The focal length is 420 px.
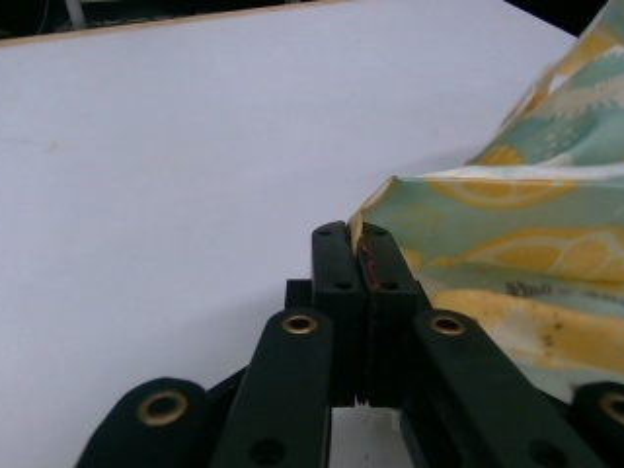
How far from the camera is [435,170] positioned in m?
0.229

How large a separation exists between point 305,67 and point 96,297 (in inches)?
8.18

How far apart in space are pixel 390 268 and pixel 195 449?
5.1 centimetres

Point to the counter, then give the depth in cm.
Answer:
[135, 147], 21.9 cm

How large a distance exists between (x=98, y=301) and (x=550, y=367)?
15.3 centimetres

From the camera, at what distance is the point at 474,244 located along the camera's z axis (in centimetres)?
15.4

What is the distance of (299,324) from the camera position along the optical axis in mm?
74

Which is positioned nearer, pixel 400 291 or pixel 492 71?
pixel 400 291

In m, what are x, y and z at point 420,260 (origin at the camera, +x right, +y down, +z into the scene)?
(0.041, 0.010, 0.163)

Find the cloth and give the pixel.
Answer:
(566, 242)

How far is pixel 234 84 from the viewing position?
27.0 cm

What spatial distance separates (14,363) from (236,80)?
0.201 m

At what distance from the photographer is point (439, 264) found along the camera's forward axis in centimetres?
16.2

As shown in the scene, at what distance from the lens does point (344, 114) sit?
0.258 metres

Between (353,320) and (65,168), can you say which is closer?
(353,320)

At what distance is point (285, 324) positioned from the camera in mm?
72

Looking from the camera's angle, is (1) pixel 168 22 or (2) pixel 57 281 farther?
(1) pixel 168 22

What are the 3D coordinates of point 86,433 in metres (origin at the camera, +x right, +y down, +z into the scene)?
(-0.069, 0.061, 0.127)

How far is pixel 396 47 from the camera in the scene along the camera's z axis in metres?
0.328
